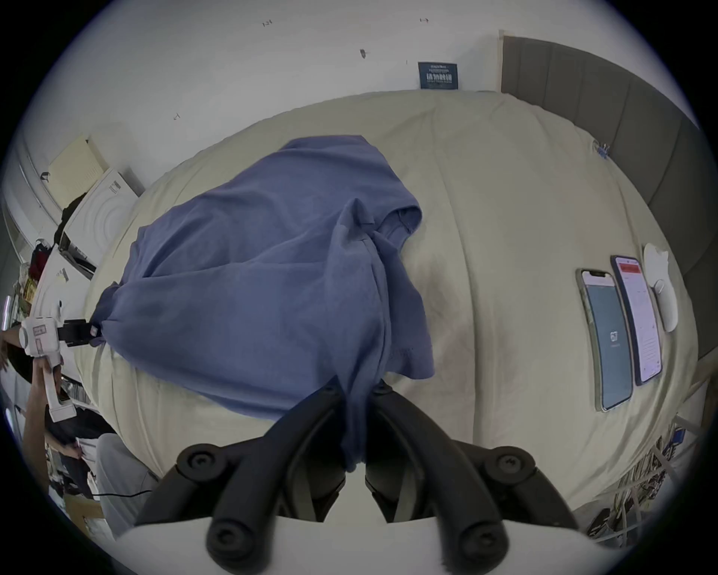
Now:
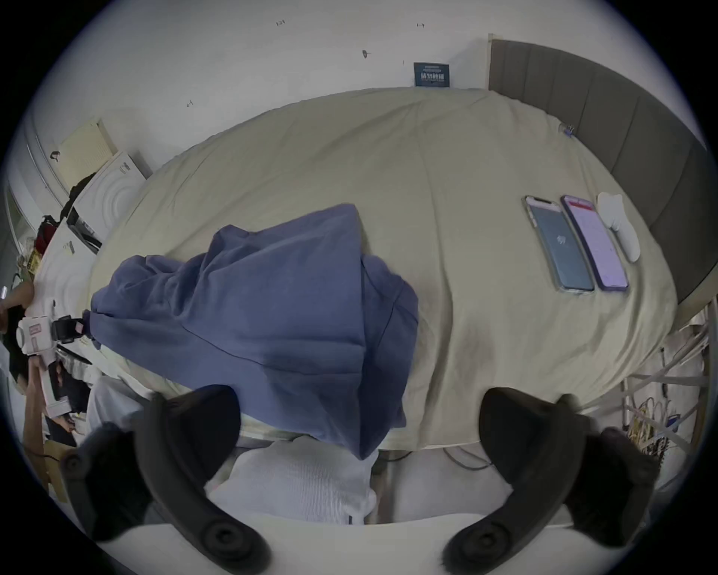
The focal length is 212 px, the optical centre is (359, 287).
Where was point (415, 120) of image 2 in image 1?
[431, 137]
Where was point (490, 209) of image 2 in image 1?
[543, 301]
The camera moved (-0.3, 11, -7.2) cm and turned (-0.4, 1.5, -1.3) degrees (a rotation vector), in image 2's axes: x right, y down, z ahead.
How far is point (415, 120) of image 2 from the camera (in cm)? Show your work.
Match in image 1: (431, 137)
Lens distortion: too large to triangulate
Depth by eye ≈ 35.3 cm
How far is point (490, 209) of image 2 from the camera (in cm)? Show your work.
Match in image 1: (543, 301)
Lens distortion: too large to triangulate
Depth by eye ≈ 21.5 cm
